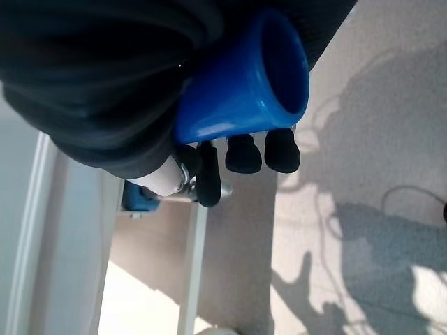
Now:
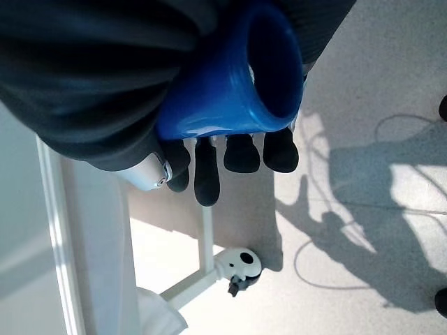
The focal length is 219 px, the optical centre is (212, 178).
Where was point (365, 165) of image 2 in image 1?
[368, 256]
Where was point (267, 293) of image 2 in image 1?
out of view
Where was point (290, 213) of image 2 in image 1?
[287, 293]
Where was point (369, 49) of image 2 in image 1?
[372, 144]
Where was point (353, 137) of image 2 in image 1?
[356, 224]
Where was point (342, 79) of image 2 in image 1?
[345, 166]
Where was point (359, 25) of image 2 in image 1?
[363, 122]
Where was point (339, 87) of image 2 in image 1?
[342, 173]
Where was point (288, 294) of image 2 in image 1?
out of view
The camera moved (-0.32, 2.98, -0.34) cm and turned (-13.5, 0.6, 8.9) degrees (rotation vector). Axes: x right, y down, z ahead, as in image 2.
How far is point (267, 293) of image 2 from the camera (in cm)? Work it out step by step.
In image 1: out of view, so can't triangulate
Depth ≈ 67.2 cm
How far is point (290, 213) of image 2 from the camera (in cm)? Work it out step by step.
In image 1: (287, 293)
Lens distortion: small
Corrected for the turn = (287, 293) rotated by (13.5, -0.6, -8.9) degrees = (290, 222)
Parallax in y = 222 - 213 = 9 px, too small to triangulate
Depth ≈ 60.0 cm
